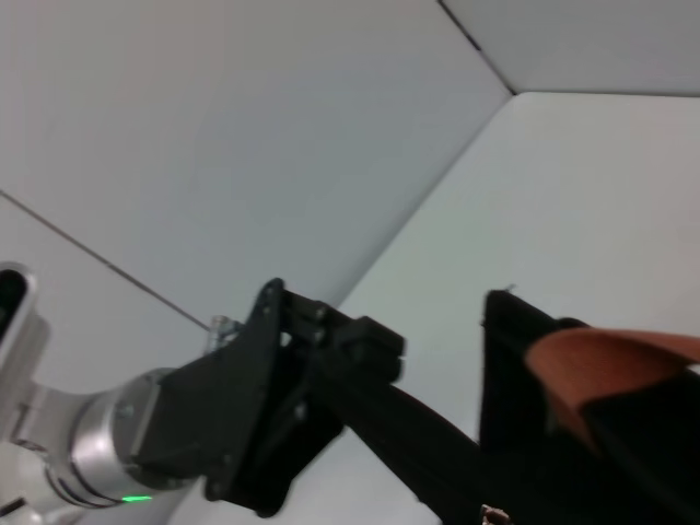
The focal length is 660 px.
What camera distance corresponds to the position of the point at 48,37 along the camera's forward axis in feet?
1.80

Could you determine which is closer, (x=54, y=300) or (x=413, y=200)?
(x=54, y=300)

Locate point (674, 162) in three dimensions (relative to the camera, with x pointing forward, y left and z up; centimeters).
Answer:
(50.7, -24.0, 7.7)

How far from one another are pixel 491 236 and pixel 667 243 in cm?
17.3

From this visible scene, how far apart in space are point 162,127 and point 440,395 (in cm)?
34.2

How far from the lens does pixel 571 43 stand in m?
0.60

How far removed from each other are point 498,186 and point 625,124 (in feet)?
0.42

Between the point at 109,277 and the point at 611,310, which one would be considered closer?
the point at 611,310

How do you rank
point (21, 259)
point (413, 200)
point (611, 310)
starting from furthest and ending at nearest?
point (413, 200) > point (21, 259) > point (611, 310)

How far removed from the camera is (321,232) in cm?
70.2

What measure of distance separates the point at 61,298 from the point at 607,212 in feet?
1.57

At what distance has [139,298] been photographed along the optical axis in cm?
63.7

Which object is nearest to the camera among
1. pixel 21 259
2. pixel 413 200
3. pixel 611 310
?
pixel 611 310

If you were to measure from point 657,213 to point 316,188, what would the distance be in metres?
0.33

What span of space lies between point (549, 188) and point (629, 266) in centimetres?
13.9

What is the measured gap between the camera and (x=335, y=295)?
730 mm

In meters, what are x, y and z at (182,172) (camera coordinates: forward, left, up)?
(0.622, 0.164, 0.086)

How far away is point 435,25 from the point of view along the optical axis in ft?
2.27

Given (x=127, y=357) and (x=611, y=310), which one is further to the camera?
(x=127, y=357)

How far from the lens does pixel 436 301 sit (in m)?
0.61

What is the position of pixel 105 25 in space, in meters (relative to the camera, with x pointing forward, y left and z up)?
(0.563, 0.212, 0.201)

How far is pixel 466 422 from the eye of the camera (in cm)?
49.5

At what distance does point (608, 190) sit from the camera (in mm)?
539
